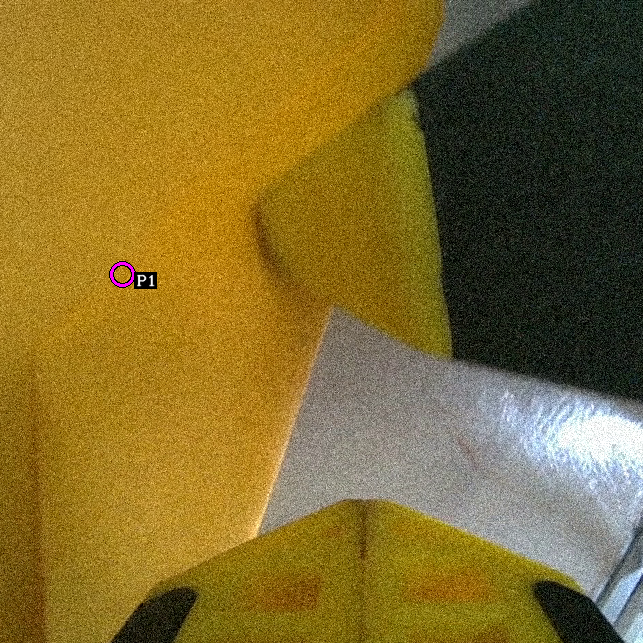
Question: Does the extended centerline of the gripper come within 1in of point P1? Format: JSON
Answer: {"result": false}

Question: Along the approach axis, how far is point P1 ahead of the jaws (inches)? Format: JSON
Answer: {"result_in": 0.3}

